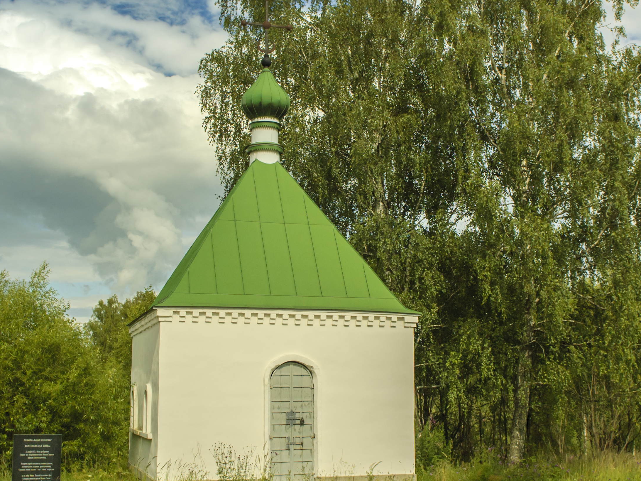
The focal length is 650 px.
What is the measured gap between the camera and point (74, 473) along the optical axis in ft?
34.4

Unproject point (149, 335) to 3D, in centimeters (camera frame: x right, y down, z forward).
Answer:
(-288, 159, 1098)

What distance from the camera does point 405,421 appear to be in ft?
35.6

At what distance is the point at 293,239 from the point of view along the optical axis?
1163 cm

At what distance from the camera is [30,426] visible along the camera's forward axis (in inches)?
464

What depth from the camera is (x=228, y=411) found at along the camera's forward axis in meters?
10.0

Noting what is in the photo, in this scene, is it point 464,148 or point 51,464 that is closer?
point 51,464

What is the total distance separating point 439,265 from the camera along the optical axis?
1590 cm

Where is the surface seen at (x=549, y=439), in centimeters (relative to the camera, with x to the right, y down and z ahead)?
(818, 712, 2326)

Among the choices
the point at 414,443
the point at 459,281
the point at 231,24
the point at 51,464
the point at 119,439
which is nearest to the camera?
the point at 51,464

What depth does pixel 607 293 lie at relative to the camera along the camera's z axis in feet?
44.7

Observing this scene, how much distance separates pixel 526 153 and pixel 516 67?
226 centimetres

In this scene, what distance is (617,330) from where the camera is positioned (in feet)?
43.0

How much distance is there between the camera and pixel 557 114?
14.4 meters

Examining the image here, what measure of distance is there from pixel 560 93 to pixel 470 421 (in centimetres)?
1149

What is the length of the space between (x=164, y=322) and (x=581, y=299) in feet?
30.3

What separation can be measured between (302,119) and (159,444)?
9.92 metres

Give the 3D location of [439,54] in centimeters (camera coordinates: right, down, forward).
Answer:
(297, -461, 1621)

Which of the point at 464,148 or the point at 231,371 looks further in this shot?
the point at 464,148

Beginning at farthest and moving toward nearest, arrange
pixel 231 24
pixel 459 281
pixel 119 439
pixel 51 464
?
pixel 231 24, pixel 459 281, pixel 119 439, pixel 51 464

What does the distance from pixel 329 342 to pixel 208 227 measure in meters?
3.04

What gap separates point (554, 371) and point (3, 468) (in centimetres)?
1063

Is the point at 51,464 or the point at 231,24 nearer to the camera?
the point at 51,464
